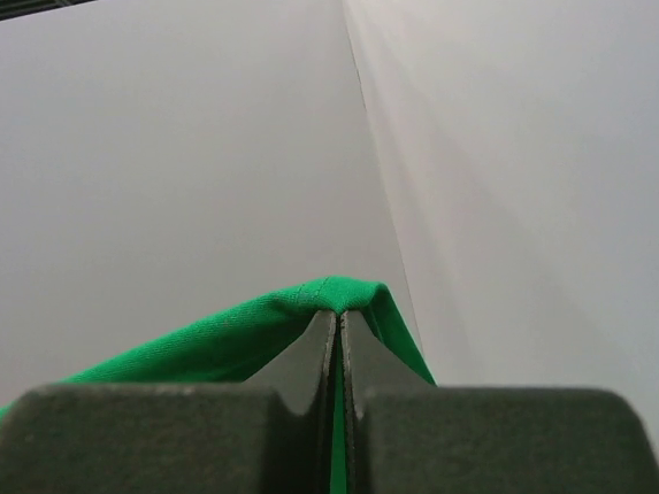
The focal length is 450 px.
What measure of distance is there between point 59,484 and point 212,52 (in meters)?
0.781

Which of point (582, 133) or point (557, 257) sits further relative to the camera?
point (557, 257)

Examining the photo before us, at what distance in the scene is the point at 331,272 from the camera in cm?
82.3

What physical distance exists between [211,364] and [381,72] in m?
0.621

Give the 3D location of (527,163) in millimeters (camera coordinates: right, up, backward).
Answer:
(180, 76, -403)

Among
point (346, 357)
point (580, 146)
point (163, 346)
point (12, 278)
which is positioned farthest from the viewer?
point (12, 278)

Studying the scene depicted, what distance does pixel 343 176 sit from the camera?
79.0 centimetres

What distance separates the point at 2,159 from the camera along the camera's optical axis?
2.315 ft

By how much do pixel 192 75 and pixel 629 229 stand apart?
2.129 feet

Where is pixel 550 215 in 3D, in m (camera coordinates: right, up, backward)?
(0.196, 0.028, -0.394)

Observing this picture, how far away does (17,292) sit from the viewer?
2.437 ft

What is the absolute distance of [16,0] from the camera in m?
1.878

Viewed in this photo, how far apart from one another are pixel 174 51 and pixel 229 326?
69.2cm

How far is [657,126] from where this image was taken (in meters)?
0.271

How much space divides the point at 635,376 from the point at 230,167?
2.046ft

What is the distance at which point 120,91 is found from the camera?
0.712m

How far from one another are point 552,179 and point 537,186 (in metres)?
0.024

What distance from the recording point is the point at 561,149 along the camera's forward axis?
0.357 metres

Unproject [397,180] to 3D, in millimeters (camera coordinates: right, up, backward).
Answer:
(114, 110, -754)

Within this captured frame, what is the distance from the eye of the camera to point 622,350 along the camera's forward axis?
1.170 feet

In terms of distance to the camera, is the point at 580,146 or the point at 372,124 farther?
the point at 372,124

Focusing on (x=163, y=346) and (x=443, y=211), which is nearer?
(x=163, y=346)

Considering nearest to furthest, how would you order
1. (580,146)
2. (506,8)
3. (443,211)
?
(580,146) < (506,8) < (443,211)
